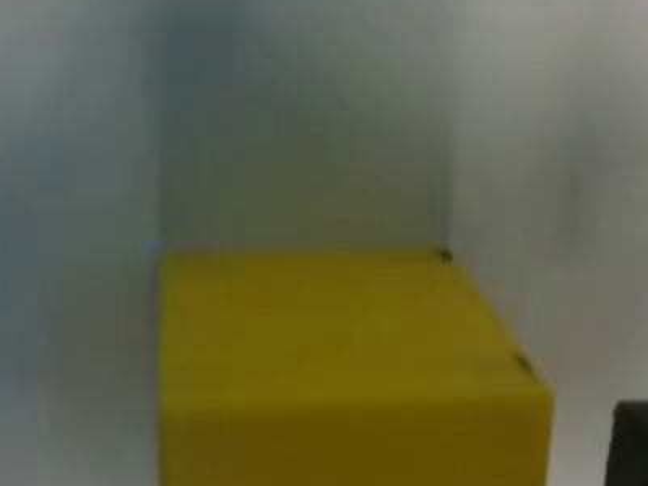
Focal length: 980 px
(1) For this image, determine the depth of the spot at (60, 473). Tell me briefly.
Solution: Depth: 0.148 metres.
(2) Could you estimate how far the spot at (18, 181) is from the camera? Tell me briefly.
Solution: Approximately 0.132 metres.
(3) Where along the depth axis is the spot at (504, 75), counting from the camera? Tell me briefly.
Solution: Roughly 0.139 metres.
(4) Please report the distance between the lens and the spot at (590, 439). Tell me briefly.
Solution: 0.161 metres.
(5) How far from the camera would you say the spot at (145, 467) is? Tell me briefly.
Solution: It's roughly 0.150 metres from the lens.
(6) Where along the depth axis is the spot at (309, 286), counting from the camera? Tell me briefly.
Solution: Around 0.132 metres.
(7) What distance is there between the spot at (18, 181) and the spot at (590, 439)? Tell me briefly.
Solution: About 0.096 metres apart.
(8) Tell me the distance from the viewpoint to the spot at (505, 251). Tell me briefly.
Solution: It's 0.148 metres away.
